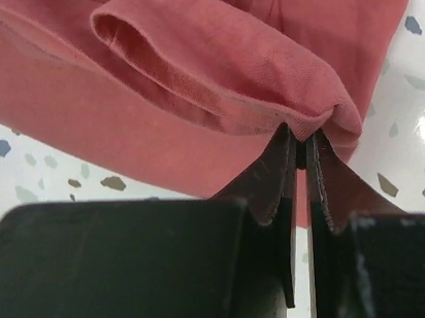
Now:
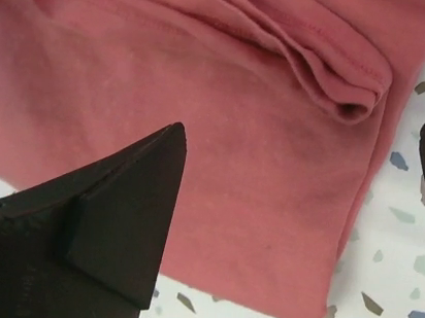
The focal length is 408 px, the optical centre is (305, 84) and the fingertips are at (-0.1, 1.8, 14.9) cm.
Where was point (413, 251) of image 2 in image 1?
out of view
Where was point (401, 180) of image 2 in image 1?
[415, 45]
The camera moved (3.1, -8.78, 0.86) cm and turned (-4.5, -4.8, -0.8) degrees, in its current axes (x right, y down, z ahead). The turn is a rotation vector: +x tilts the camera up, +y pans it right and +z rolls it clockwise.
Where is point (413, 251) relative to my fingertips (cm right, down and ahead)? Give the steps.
In image 1: out of view, so can't triangulate
Depth ~ 22.1 cm
Right of the camera ~ 5.9 cm
Down from the camera ~ 9.2 cm
From the fingertips = (right, down, depth) - fingertips = (5.9, 9.2, 22.1) - (-0.1, 1.8, 14.9) = (6.0, 7.4, 7.2) cm
Would the fingertips close on that exact spot? no
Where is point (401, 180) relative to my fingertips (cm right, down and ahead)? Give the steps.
In image 1: (415, 45)
Lens distortion: small
Without the rotation = (415, 45) rotated by (4.5, 4.8, 0.8) degrees = (455, 13)
Disparity in y = 13 - 180 = -167 px
Pixels from centre = 13 - 84 = -71 px
Depth = (focal length * move down - pixels from centre * move ahead) / disparity = (408 * (-8.78) - (-71) * 0.86) / (-167) = (-3582.24 - (-61.06)) / (-167) = -3521.18 / (-167) = 21.1 cm
Right of the camera = (x - centre x) * depth / focal length = (401 - 305) * 21.1 / 408 = 5.0 cm
Down from the camera = (y - centre y) * depth / focal length = (180 - 84) * 21.1 / 408 = 5.0 cm
From the fingertips = (right, down, depth) - fingertips = (5.0, 5.0, 21.1) - (-0.1, 1.8, 14.9) = (5.1, 3.2, 6.2) cm
Would the fingertips close on that exact spot? no
